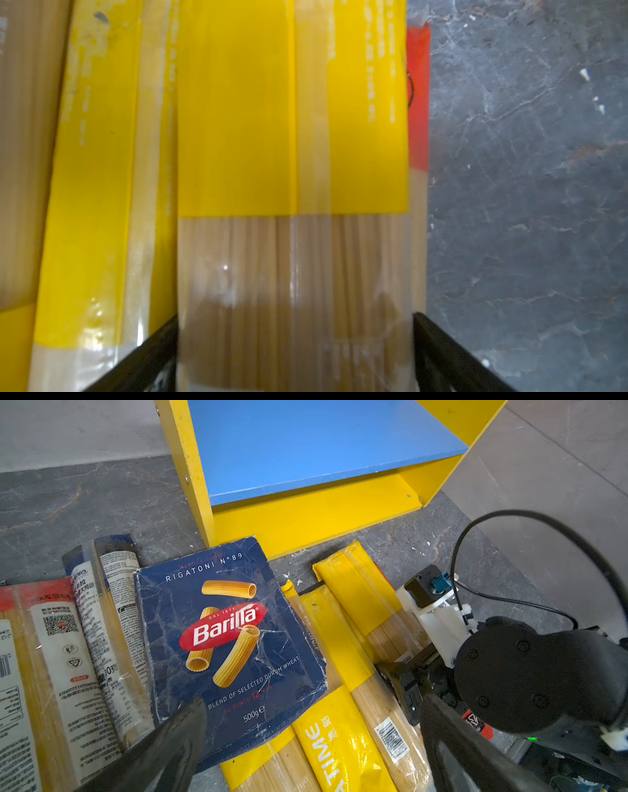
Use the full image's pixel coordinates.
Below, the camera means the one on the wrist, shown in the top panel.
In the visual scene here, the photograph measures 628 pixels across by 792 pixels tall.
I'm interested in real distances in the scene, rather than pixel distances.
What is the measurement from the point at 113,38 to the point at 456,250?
19.6 cm

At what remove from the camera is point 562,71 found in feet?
0.47

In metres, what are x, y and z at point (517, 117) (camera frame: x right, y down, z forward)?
(0.137, -0.046, 0.139)

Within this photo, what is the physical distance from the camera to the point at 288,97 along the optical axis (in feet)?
0.24

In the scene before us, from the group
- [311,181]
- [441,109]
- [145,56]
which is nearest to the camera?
[311,181]

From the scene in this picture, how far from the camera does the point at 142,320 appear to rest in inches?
3.28

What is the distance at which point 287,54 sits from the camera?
7.4cm

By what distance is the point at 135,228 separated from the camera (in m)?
0.09

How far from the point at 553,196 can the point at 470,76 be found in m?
0.09

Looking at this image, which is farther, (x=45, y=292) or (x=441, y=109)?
(x=441, y=109)

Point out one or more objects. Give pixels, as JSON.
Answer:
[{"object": "red bag", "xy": [418, 95]}, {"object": "yellow bag", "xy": [293, 272]}]

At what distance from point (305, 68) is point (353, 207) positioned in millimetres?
47

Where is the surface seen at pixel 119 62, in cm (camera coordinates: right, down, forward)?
(-7.5, -5.1, 9.0)

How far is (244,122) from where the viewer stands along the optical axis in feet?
0.24

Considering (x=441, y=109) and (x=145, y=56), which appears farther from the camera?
(x=441, y=109)

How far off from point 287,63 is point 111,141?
0.247ft

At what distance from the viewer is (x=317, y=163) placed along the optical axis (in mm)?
71

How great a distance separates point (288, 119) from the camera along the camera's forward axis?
0.07 meters
